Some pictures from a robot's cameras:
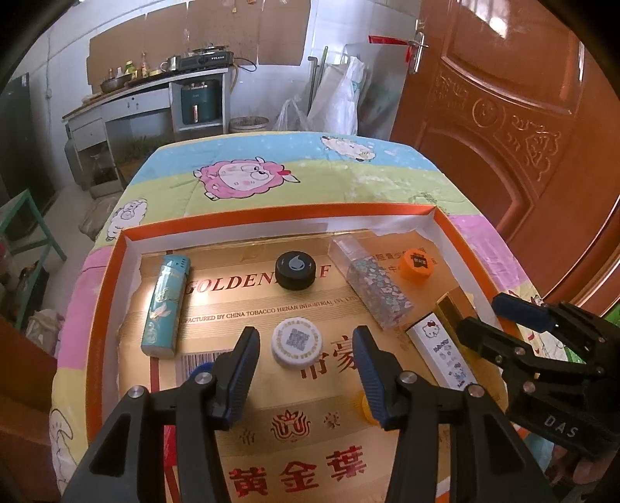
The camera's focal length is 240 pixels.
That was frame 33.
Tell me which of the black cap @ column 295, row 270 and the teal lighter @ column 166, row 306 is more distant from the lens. The black cap.
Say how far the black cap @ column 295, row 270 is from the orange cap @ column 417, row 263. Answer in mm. About 101 mm.
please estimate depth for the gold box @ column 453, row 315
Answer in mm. About 156 mm.
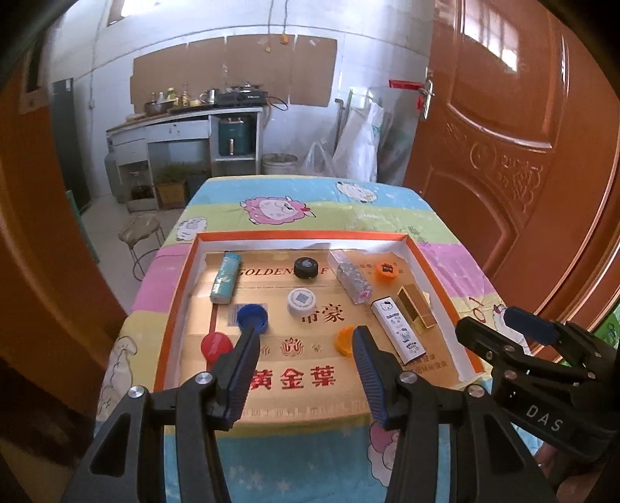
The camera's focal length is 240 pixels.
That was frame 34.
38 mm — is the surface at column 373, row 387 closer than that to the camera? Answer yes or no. No.
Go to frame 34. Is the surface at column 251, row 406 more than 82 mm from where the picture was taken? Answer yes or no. Yes.
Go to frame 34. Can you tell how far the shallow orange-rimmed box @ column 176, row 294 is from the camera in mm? About 214 mm.
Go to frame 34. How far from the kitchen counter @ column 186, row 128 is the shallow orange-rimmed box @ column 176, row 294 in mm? About 1529 mm.
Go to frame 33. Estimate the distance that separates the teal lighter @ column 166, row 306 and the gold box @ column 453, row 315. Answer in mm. About 205 mm.
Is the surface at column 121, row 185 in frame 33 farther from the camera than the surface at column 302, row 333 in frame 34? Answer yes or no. Yes.
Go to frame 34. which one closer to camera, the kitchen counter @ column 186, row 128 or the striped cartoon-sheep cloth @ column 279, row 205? The striped cartoon-sheep cloth.
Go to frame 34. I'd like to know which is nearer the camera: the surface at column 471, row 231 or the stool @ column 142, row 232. The surface at column 471, row 231.
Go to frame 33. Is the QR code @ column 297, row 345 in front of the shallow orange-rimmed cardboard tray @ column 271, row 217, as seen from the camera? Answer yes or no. Yes.
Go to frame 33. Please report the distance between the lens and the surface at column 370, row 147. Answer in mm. About 389 mm.
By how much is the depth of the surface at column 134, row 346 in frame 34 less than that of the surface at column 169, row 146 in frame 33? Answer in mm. 153 mm.
